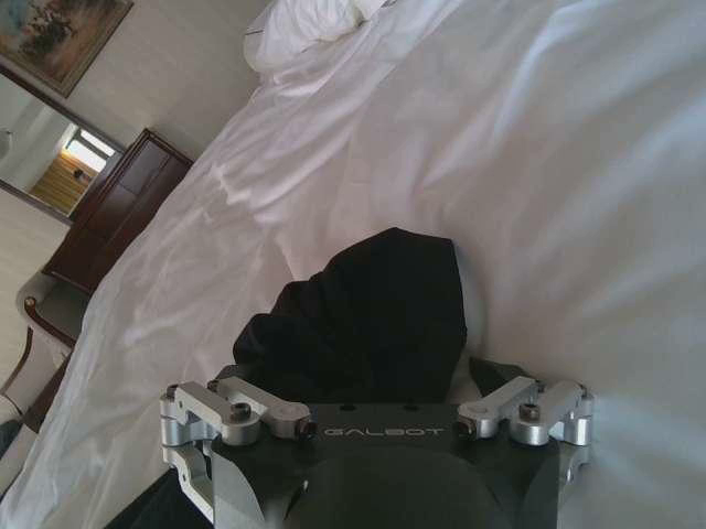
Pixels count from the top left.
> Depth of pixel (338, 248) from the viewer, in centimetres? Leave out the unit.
31.8
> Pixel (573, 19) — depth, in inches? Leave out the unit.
8.9
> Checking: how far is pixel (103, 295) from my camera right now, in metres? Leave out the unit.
1.293
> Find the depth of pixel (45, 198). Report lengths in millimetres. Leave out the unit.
3032
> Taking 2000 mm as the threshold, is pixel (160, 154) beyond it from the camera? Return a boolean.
true
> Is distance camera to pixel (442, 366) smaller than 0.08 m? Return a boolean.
false
